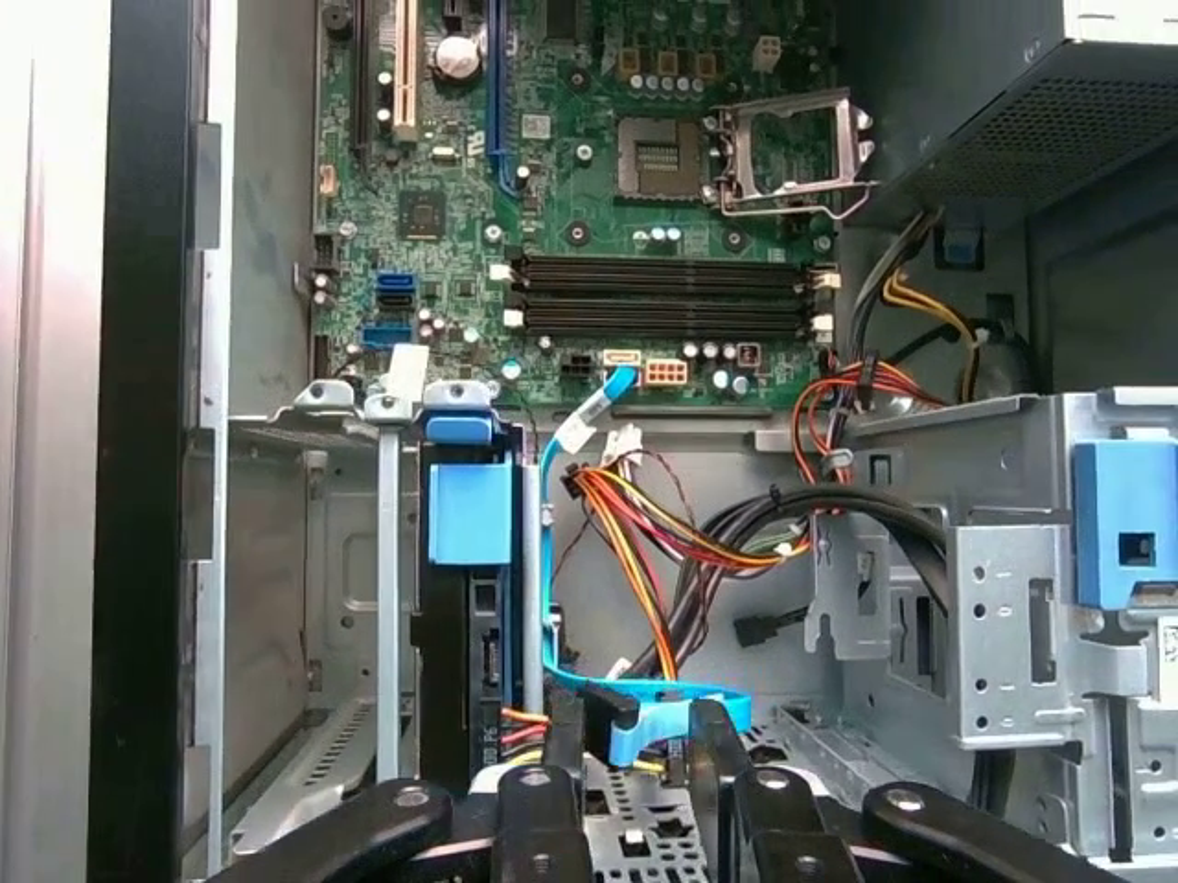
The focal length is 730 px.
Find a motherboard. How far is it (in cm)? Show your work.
Pixel: (521, 219)
Opposite edges: (317, 206), (797, 206)
Size in pixels = 797 - 317 = 480 px
Actual size ≈ 22.3 cm
Depth = focal length * actual size / size in pixels = 730 * 22.3 / 480 = 33.9 cm
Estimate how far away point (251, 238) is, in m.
0.254
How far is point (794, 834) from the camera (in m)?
0.093
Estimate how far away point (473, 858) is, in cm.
9.4
